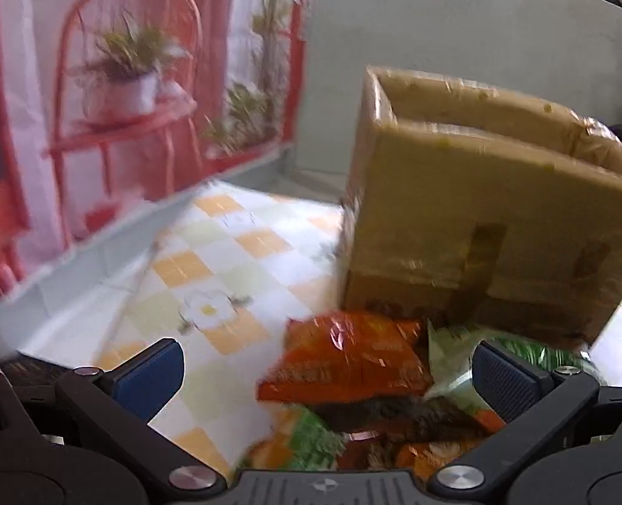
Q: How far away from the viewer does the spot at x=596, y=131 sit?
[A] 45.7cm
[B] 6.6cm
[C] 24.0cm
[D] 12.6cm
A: A
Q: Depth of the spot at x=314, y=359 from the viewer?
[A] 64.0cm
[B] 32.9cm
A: B
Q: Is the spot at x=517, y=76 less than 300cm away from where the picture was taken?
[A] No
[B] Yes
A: B
